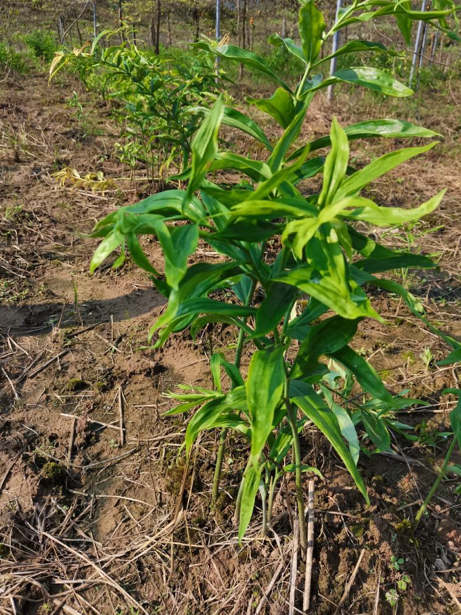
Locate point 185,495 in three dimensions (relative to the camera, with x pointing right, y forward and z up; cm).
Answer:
(-16, 164, -68)

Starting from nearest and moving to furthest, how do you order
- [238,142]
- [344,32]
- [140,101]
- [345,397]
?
1. [345,397]
2. [140,101]
3. [238,142]
4. [344,32]

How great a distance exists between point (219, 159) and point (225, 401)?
2.02 ft

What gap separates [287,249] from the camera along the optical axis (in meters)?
1.03

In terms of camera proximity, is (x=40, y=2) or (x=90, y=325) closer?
(x=90, y=325)

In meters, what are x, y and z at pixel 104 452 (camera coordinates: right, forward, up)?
(-0.51, 1.85, -0.59)

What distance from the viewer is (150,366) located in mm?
2213

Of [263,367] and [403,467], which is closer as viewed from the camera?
[263,367]

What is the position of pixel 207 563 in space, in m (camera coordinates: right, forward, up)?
(-0.07, 1.49, -0.84)

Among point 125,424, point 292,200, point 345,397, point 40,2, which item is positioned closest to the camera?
point 292,200

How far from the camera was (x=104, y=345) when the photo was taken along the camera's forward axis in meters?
2.37

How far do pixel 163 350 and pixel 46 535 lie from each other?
997mm

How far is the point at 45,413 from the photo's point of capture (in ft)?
6.54

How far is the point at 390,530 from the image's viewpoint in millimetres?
1525

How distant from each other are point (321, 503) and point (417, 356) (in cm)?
102

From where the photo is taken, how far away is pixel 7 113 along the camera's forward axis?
5.22 m

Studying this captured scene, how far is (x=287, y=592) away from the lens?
4.54ft

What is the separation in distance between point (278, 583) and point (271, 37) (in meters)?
1.63

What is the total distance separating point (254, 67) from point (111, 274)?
76.3 inches

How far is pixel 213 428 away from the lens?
185 centimetres

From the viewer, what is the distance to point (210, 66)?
298 cm

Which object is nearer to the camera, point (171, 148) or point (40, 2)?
point (171, 148)

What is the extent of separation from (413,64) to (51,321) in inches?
274
